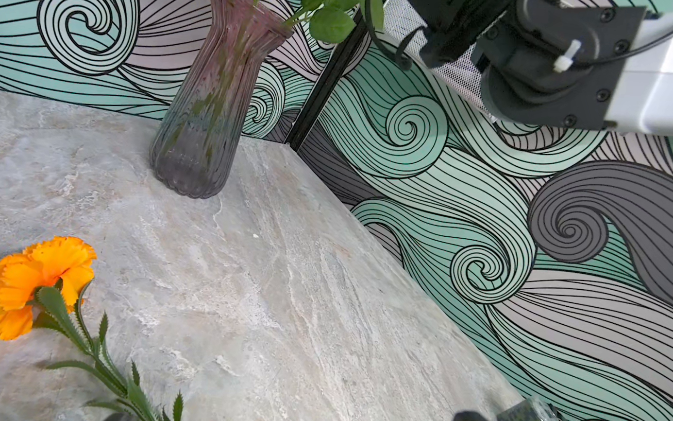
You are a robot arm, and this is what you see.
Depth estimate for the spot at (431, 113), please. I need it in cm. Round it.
approximately 73 cm
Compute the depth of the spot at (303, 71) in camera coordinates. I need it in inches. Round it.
approximately 30 in
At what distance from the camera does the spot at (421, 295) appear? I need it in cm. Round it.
approximately 64 cm
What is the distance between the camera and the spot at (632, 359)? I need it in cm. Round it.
approximately 58 cm
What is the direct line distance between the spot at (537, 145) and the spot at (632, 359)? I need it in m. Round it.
approximately 0.36 m
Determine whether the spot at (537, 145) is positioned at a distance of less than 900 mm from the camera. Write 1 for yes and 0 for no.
1
